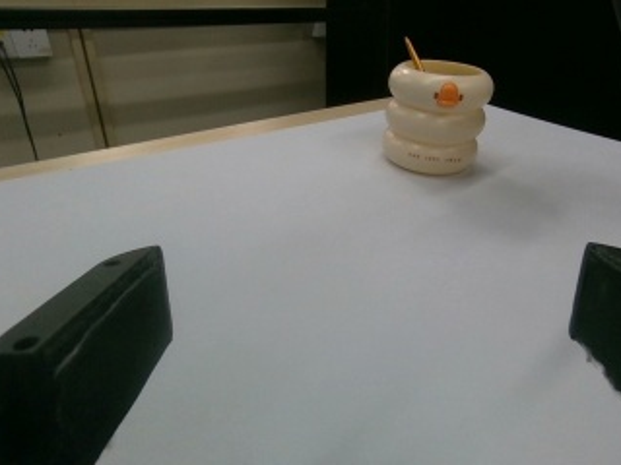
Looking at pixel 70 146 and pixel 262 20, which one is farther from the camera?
pixel 70 146

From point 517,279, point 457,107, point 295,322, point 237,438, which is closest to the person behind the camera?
point 237,438

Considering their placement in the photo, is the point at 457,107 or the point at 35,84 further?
the point at 35,84

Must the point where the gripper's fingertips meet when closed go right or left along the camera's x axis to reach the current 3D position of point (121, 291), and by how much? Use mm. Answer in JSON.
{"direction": "left", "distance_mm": 47}

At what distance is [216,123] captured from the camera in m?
1.69

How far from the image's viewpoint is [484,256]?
309mm

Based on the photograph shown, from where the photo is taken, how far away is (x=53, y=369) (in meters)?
0.06

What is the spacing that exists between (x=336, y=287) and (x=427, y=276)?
2.55 inches

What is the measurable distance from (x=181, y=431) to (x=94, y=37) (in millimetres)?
1453

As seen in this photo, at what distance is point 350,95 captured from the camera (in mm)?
1511

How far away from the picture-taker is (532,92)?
1023 mm

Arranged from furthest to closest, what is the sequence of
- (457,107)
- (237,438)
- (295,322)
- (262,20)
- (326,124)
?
(262,20)
(326,124)
(457,107)
(295,322)
(237,438)

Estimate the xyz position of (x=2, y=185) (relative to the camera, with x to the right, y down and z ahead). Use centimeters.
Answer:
(-26.9, -4.2, 37.9)

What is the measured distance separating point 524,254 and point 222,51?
1.52 meters

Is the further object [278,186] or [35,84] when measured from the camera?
[35,84]

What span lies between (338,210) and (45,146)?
132.5 cm

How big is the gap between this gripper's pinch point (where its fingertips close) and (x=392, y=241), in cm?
21.5

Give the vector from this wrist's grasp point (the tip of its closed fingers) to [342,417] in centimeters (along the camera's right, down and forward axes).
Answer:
(0.0, 7.8, 8.1)

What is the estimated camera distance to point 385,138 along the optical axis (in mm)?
445

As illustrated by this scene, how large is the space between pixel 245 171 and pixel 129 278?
351 mm

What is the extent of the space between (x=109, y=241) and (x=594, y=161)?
51.4cm

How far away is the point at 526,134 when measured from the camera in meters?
0.55

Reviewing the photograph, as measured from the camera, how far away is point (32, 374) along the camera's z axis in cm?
5.6

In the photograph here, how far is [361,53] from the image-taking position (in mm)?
1446

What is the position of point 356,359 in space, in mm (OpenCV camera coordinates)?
(25, 68, 223)

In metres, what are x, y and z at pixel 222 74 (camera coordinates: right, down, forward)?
(-0.334, -0.602, 1.615)

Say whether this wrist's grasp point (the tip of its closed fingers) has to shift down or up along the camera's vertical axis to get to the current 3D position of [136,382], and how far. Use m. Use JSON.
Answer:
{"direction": "down", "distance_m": 0.020}
